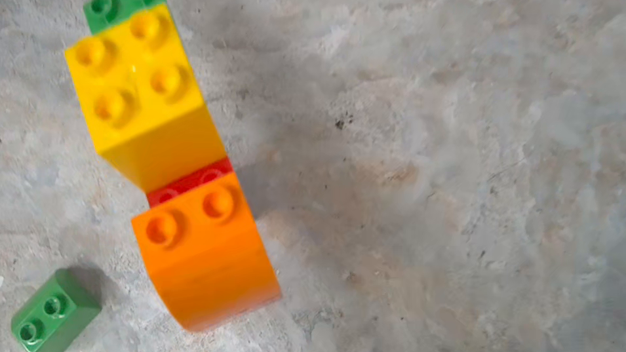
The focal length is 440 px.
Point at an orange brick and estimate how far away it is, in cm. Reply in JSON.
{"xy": [205, 256], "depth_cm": 12.2}
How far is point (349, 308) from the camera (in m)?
0.24
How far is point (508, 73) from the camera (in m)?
0.26
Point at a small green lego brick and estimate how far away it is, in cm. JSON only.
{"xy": [52, 319], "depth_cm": 22.4}
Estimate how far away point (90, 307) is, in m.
0.24
